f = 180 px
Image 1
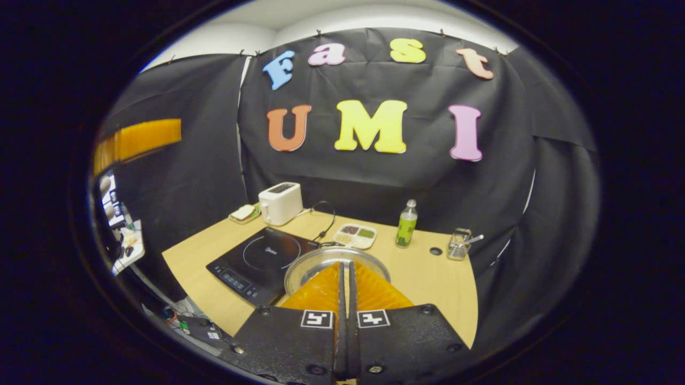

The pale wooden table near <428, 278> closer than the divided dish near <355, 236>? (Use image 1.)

yes

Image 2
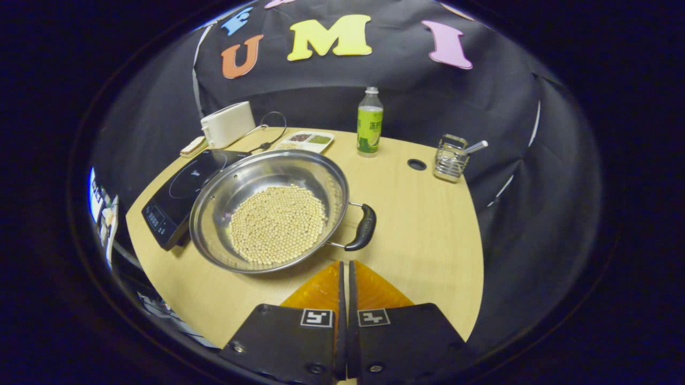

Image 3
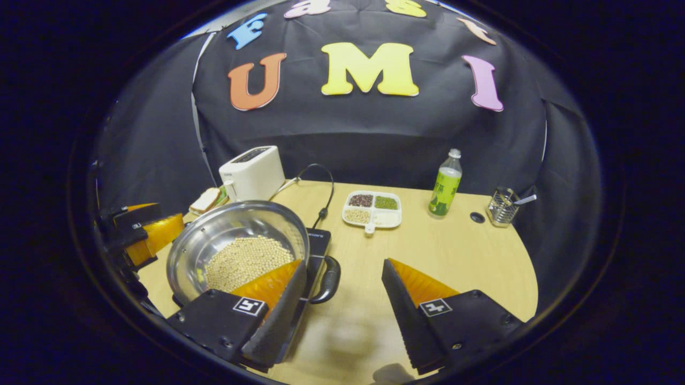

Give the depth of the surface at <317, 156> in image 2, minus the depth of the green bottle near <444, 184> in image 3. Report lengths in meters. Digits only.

-0.085

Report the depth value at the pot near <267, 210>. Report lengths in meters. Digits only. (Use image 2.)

0.278

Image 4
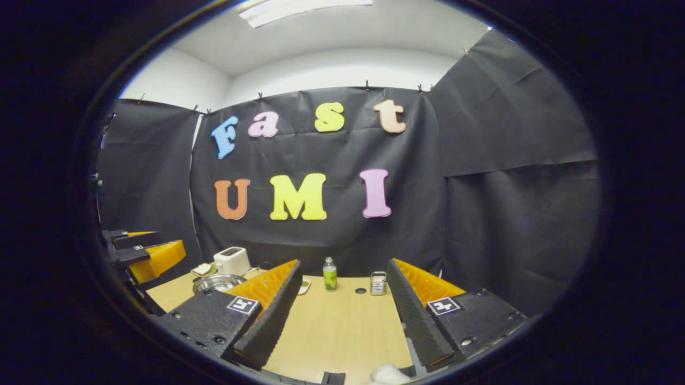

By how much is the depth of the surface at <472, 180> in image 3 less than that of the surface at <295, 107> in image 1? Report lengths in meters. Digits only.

0.231

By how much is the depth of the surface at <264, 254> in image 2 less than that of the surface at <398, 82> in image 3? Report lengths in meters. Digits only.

0.242

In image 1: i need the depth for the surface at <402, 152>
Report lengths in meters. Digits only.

0.757

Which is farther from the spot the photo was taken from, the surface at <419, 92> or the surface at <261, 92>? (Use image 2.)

surface at <261, 92>

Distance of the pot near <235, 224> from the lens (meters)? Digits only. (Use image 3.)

0.291

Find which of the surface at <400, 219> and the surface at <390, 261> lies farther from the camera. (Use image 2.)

surface at <400, 219>

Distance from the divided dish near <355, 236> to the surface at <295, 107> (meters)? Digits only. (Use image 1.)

0.837

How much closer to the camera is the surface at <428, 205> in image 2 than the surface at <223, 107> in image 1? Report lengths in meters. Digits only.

0.396

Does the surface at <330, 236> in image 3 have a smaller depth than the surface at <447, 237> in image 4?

yes

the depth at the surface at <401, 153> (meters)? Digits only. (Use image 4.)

0.920

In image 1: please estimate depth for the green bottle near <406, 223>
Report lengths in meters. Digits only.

0.576

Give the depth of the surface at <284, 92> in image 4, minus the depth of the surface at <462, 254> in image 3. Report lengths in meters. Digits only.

0.757

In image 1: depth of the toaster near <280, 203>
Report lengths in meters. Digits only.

0.710

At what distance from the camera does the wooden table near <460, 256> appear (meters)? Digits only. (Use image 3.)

0.315

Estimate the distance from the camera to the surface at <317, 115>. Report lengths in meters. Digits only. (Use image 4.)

1.014

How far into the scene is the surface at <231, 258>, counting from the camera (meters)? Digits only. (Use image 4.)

0.714

